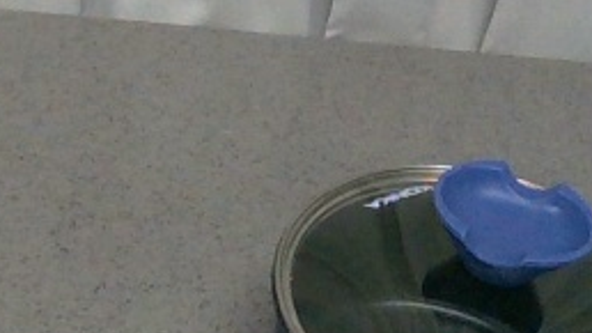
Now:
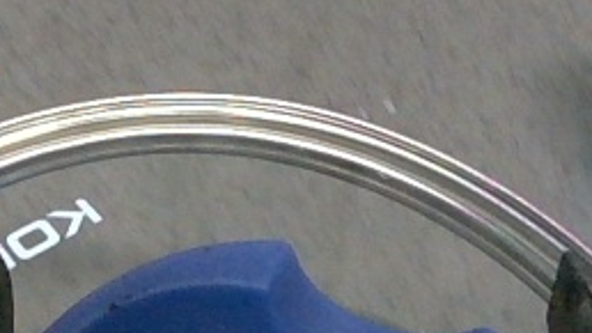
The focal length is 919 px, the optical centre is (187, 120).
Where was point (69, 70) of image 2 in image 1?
[309, 142]
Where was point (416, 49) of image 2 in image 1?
[516, 127]
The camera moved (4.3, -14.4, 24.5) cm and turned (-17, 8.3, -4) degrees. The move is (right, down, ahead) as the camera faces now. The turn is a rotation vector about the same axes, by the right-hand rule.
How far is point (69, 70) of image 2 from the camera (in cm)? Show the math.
In image 1: (309, 142)
Lens distortion: small
With the camera's turn undone = (309, 142) rotated by (17, -8.3, 4) degrees = (184, -132)
Parallax in y = -132 − 70 = -202 px
Pixels from centre = -132 − 120 = -252 px
Depth = (focal length × move down − pixels from centre × move ahead) / parallax = (919 × (-14.4) − (-252) × 24.5) / (-202) = (-13233.6 − (-6174)) / (-202) = -7059.6 / (-202) = 34.9 cm
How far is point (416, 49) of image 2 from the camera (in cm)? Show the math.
In image 1: (516, 127)
Lens distortion: small
With the camera's turn undone = (516, 127) rotated by (17, -8.3, 4) degrees = (389, -129)
Parallax in y = -129 − 49 = -178 px
Pixels from centre = -129 − 120 = -249 px
Depth = (focal length × move down − pixels from centre × move ahead) / parallax = (919 × (-14.4) − (-249) × 24.5) / (-178) = (-13233.6 − (-6100.5)) / (-178) = -7133.1 / (-178) = 40.1 cm
